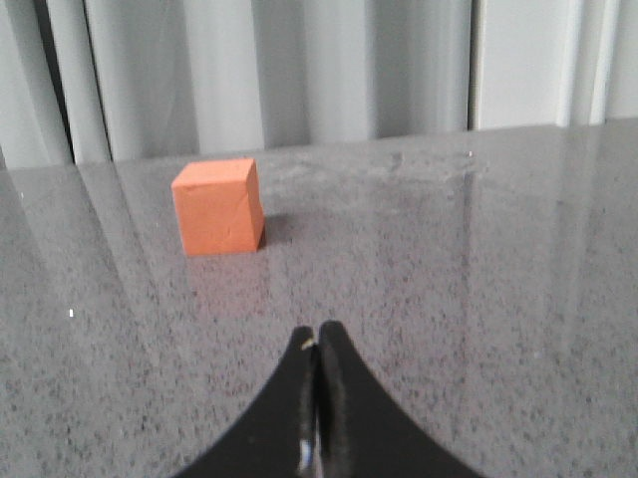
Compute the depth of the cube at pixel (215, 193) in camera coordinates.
37.0 centimeters
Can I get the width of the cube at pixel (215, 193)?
6.6 centimeters
